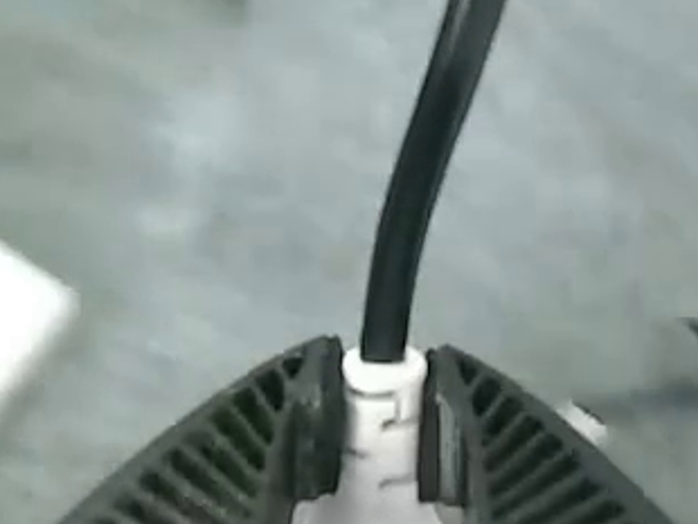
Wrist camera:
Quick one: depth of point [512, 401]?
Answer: Roughly 11.5 cm from the viewpoint.
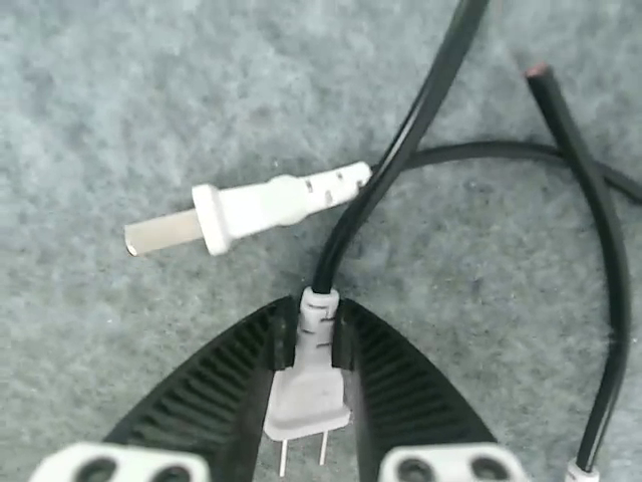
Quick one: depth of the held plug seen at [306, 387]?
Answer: Roughly 12.1 cm from the viewpoint.
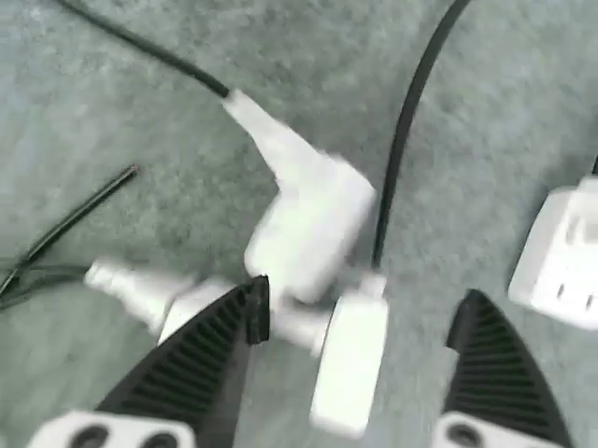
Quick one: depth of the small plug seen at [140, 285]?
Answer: Roughly 17.1 cm from the viewpoint.
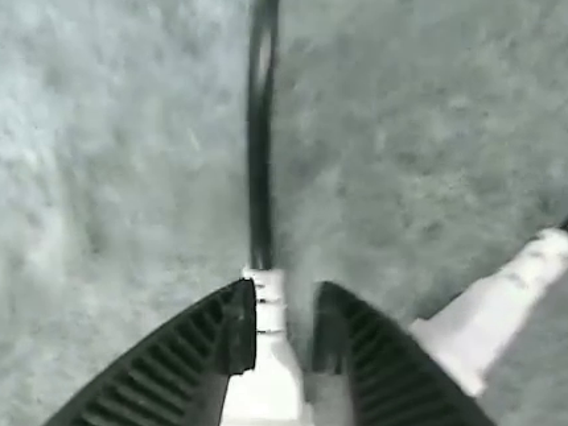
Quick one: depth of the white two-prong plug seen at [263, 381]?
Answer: Roughly 14.2 cm from the viewpoint.
